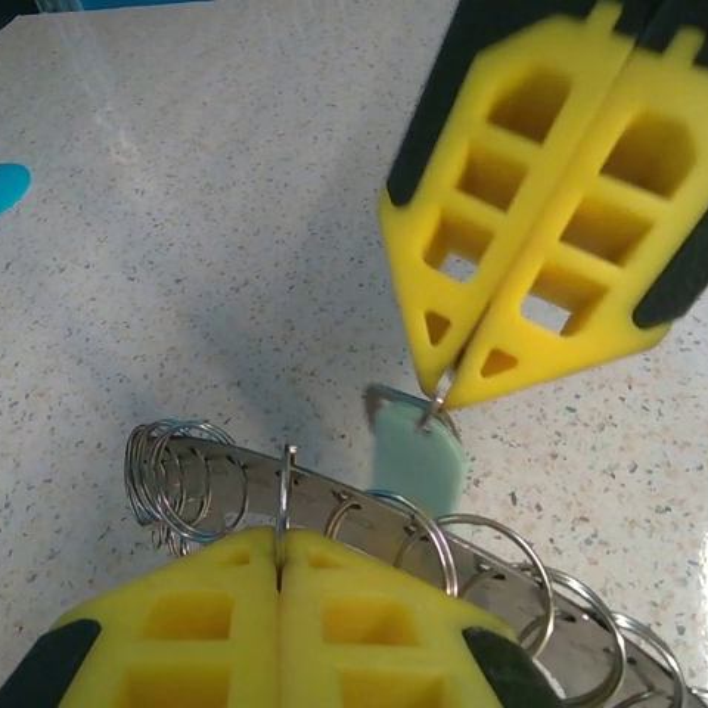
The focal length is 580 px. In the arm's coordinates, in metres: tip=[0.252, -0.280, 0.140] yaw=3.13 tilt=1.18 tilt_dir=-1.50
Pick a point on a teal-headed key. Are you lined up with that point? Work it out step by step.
Teal-headed key: pixel (413, 460)
Where the gripper would land, going straight down: (355, 701)
Error right in the picture ≈ 0.025 m
Error up in the picture ≈ 0.024 m
Picture right, in the arm's axes = (cos(yaw), sin(yaw)) = (cos(3.13), sin(3.13)) = (-1.000, 0.012)
Picture up, in the arm's axes = (-sin(yaw), cos(yaw)) = (-0.012, -1.000)
Move = error right × picture right + error up × picture up = 0.025 × (-1.000, 0.012) + 0.024 × (-0.012, -1.000) = (-0.025, -0.024) m
New position = tip + move = (0.252, -0.280) + (-0.025, -0.024) = (0.227, -0.304) m
Distance to move = √((-0.025)² + (-0.024)²) = 0.035 m
Lined up (within 0.02 m)? 0.035 ≥ 0.02, so no
